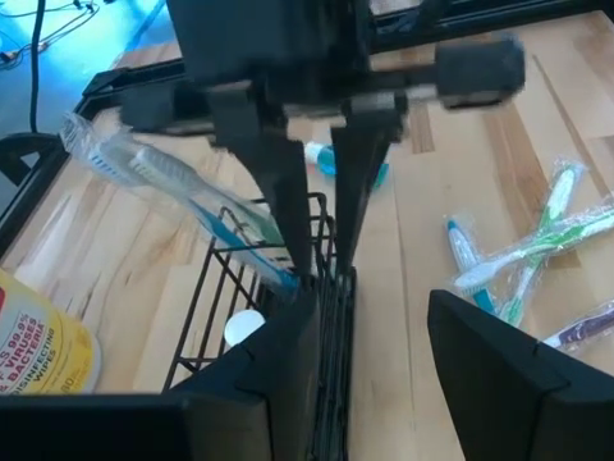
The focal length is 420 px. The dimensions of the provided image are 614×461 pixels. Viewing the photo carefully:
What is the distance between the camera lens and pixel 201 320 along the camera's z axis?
0.356 m

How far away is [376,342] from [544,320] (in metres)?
0.117

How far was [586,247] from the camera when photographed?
11.61 inches

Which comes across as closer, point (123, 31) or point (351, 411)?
point (351, 411)

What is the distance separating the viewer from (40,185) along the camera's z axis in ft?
1.827

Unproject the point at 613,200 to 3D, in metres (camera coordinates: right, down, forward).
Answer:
(0.248, -0.024, 0.313)

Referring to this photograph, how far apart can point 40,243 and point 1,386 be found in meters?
0.249

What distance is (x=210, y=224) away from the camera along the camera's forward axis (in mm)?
255

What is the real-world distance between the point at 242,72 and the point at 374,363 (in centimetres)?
21.9

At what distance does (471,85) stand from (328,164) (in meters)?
0.270

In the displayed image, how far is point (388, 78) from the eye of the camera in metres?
0.174

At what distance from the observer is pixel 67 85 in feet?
9.544

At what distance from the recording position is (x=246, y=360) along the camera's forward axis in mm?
69

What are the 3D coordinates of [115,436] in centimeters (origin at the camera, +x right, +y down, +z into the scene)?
(-1.6, 1.8, 3.7)

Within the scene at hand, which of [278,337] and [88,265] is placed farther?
[88,265]

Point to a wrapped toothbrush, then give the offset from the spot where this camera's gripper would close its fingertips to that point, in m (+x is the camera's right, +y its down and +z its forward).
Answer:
(184, 192), offset (-0.081, -0.039, 0.110)

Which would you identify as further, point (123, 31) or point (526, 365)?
point (123, 31)

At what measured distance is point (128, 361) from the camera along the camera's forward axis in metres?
0.351
